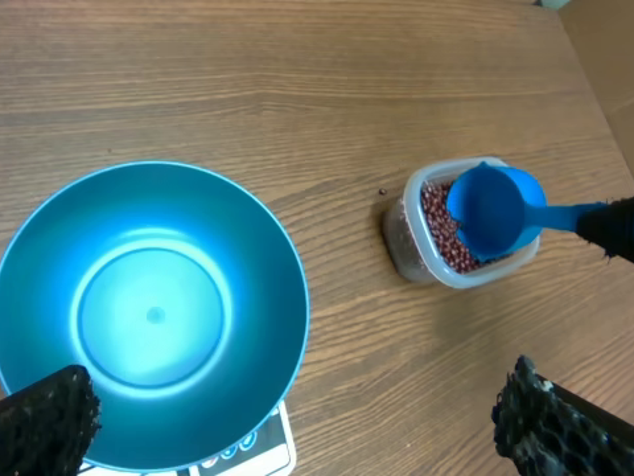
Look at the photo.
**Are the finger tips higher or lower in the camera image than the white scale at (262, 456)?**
Higher

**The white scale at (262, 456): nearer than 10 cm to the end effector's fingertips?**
No

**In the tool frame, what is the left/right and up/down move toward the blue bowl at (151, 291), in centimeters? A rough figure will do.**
left by 11, down by 9

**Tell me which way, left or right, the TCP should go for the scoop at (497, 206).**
right

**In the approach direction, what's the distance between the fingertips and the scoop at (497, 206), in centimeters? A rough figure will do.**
29

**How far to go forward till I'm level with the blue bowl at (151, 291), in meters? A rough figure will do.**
0.18

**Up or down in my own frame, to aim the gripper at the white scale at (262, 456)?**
down

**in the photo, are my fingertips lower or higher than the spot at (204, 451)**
Higher

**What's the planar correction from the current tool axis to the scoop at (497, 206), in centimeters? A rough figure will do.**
right by 17, down by 7

